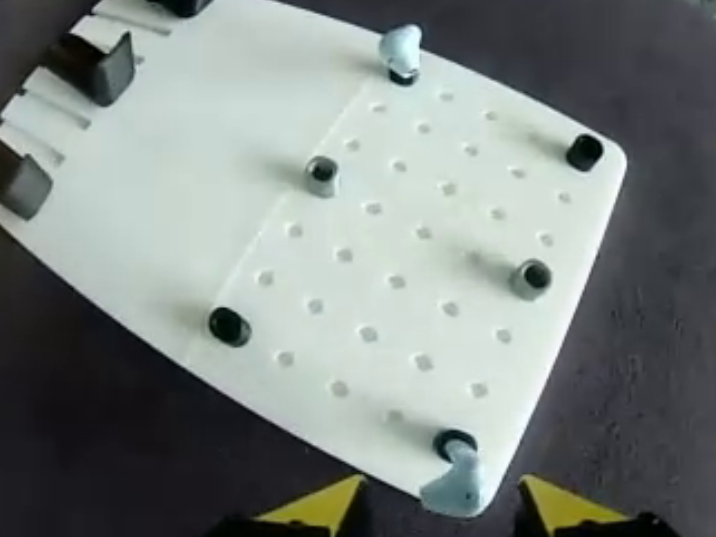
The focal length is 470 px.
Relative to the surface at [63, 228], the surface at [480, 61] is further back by 27 millimeters.
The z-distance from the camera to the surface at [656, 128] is 189 millimeters.
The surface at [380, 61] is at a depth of 192 millimeters.
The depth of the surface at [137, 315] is 161 millimeters.
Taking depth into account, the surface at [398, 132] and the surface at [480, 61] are 63 millimeters apart.
